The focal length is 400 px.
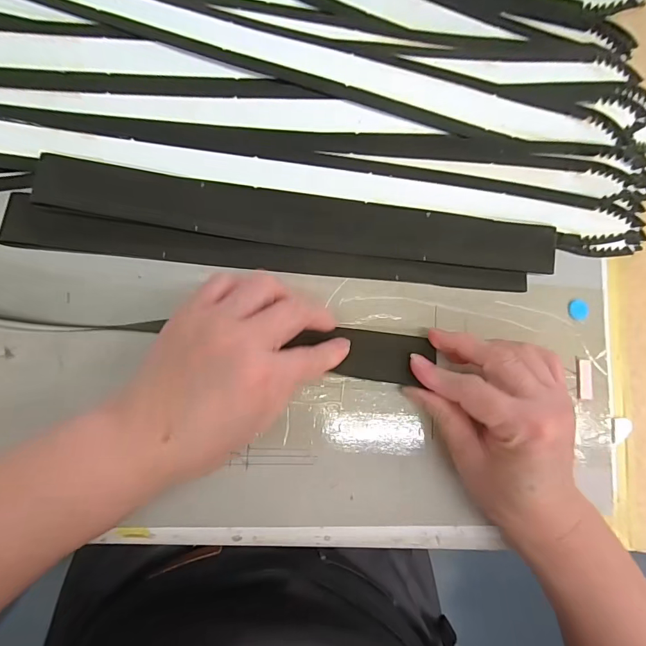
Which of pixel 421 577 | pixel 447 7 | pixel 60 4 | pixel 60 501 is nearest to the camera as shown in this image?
pixel 60 501

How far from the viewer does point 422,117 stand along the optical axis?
0.908 feet

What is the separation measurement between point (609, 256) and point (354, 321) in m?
0.215

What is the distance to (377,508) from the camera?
26.3cm

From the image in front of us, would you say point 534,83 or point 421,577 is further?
point 421,577

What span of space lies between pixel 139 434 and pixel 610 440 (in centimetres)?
32.2

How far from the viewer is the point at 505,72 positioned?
0.913 ft

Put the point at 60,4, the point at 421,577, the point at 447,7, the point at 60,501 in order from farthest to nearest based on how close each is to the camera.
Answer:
the point at 421,577 > the point at 447,7 > the point at 60,4 > the point at 60,501

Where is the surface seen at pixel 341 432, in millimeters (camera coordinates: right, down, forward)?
(13, 76, 268)

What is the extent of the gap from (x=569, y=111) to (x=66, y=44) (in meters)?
0.330

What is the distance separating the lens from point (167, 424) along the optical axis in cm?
19.0

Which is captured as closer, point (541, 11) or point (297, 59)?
point (297, 59)

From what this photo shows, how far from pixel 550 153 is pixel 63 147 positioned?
12.99 inches

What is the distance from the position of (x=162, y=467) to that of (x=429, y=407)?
166 mm

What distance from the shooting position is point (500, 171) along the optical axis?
28.4cm

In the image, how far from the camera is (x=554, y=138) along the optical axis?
283 millimetres

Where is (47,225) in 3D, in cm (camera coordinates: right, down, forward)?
(-17.7, -6.2, 26.0)

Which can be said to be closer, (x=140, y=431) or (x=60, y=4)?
(x=140, y=431)

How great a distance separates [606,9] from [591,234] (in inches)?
6.79

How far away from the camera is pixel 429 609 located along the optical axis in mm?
428

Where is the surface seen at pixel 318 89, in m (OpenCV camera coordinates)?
(-0.003, -0.152, 0.265)

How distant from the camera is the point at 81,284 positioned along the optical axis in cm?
26.4

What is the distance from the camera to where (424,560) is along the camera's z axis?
17.70 inches
